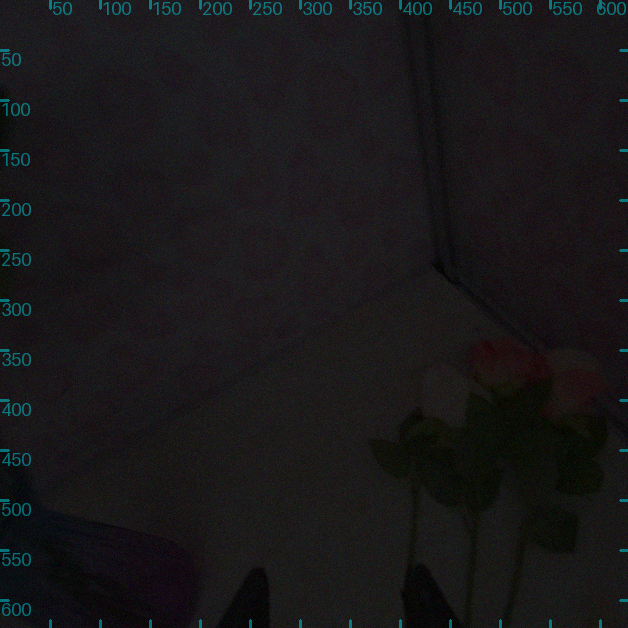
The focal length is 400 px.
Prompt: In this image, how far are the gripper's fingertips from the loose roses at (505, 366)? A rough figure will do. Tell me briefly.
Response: approx 35 centimetres

